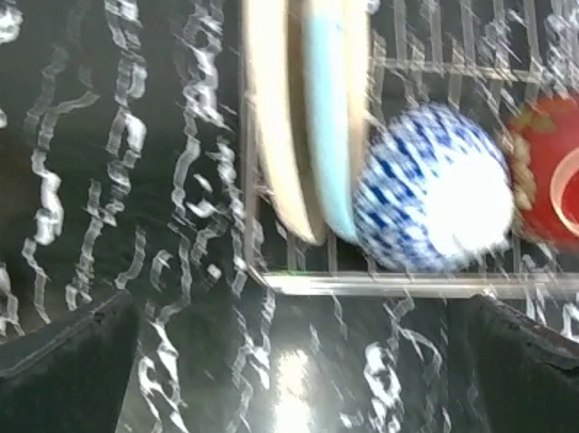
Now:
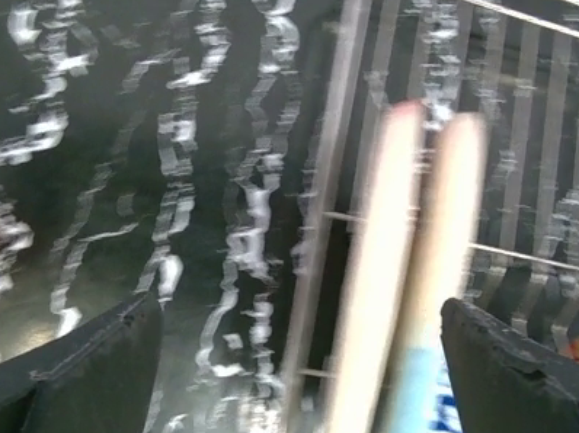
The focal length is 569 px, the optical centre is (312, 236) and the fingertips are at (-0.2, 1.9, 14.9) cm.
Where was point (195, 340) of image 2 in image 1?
[168, 186]
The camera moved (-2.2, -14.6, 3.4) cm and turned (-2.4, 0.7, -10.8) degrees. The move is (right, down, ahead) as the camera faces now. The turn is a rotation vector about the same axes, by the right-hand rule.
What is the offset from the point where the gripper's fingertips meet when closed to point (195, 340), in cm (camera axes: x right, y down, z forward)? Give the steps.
Match in image 1: (168, 186)
Lens distortion: small
With the camera's turn undone = (168, 186) rotated by (2.4, -0.7, 10.8) degrees = (174, 135)
Parallax in y = 135 − 340 = -205 px
Pixels from centre = 135 − 236 = -101 px
Depth = (focal length × move down − pixels from centre × move ahead) / parallax = (569 × (-14.6) − (-101) × 3.4) / (-205) = (-8307.4 − (-343.4)) / (-205) = -7964 / (-205) = 38.8 cm
Right of the camera = (x − centre x) × depth / focal length = (195 − 312) × 38.8 / 569 = -8.0 cm
Down from the camera = (y − centre y) × depth / focal length = (340 − 236) × 38.8 / 569 = 7.1 cm
Offset = (right, down, depth) − fingertips = (-8.0, 7.1, 38.8) − (-0.2, 1.9, 14.9) = (-7.8, 5.2, 23.9) cm
Between the fingers? no
